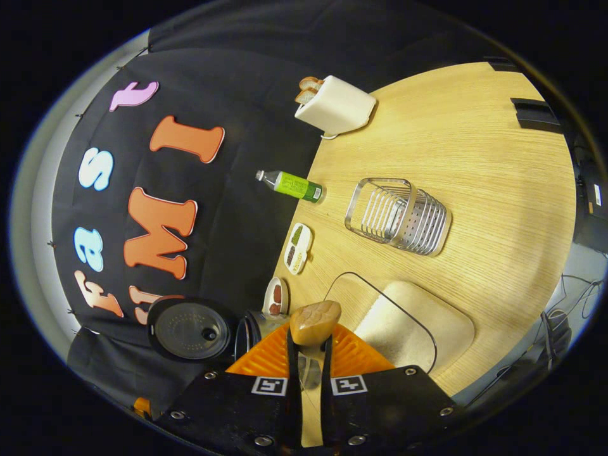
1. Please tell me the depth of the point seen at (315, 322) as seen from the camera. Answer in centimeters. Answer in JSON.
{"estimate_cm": 10.6}
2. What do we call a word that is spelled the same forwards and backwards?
A word that reads the same in both directions is called a palindrome.
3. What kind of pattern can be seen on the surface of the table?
The table has a light wood-grain pattern.
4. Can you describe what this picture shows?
A fisheye view from a gripper holding a small brown, bread-like item over a wooden table with a toaster, a bottle, a wire basket and other items, beside a dark backdrop with colourful letters.
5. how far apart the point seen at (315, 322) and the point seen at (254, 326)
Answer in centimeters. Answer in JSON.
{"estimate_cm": 30.7}
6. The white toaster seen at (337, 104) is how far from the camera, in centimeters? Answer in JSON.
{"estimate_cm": 38.7}
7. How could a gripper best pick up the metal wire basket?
It could close gently around the basket's handle and lift it straight up, keeping it level.
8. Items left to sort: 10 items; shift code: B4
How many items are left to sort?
10 items
